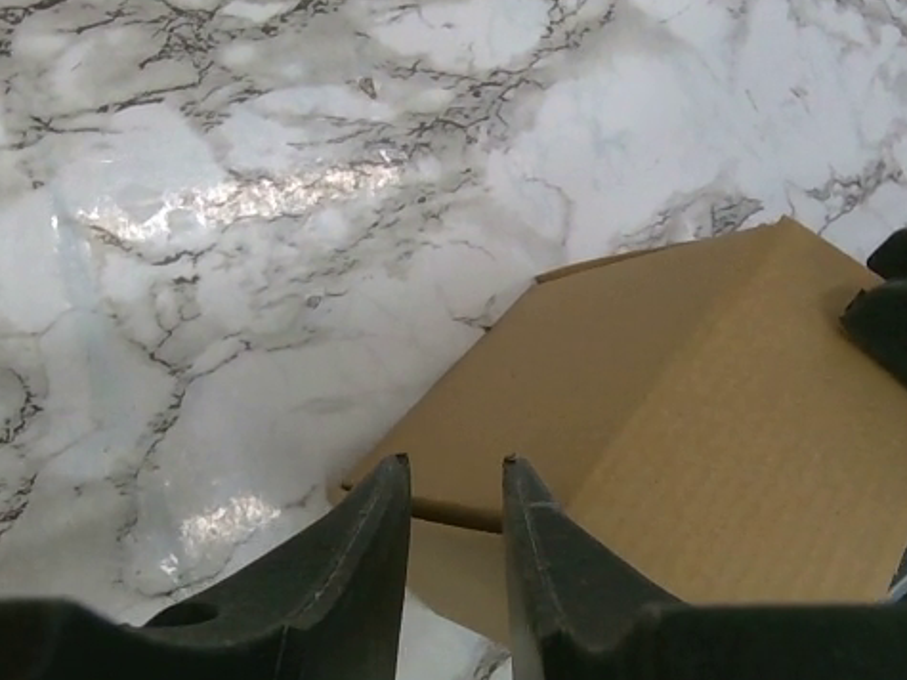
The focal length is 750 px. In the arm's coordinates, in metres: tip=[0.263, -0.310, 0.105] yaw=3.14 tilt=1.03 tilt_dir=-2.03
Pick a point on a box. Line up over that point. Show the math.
Box: pixel (682, 386)
Spot straight below the gripper: (284, 446)
Gap right in the image ≈ 0.050 m
Gap up in the image ≈ 0.017 m
Image right, in the arm's axes = (cos(yaw), sin(yaw)) = (cos(3.14), sin(3.14)) = (-1.000, 0.002)
Image up, in the arm's axes = (-sin(yaw), cos(yaw)) = (-0.002, -1.000)
Move = gap right × image right + gap up × image up = 0.050 × (-1.000, 0.002) + 0.017 × (-0.002, -1.000) = (-0.050, -0.017) m
Target = tip + move = (0.263, -0.310) + (-0.050, -0.017) = (0.213, -0.327) m
Distance to move = √((-0.050)² + (-0.017)²) = 0.053 m
Lined up before the move (within 0.02 m)? 0.053 ≥ 0.02, so no
